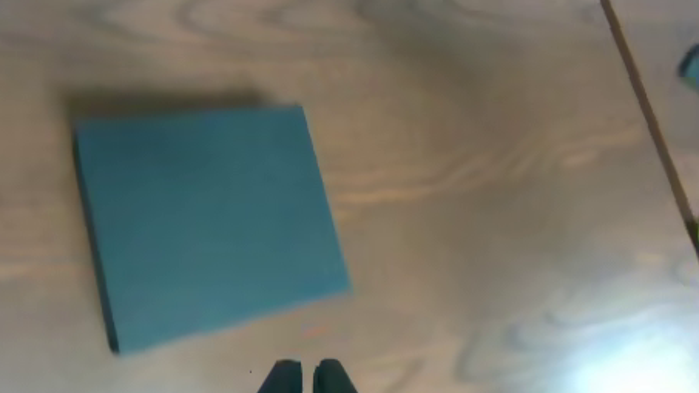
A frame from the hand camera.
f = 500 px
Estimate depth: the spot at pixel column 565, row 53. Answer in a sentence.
In camera coordinates, the spot at pixel column 565, row 53 has a depth of 875 millimeters.

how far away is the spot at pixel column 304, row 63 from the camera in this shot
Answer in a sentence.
The spot at pixel column 304, row 63 lies at roughly 598 millimeters from the camera.

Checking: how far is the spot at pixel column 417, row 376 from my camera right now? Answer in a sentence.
Relative to the camera, the spot at pixel column 417, row 376 sits at a depth of 562 millimeters.

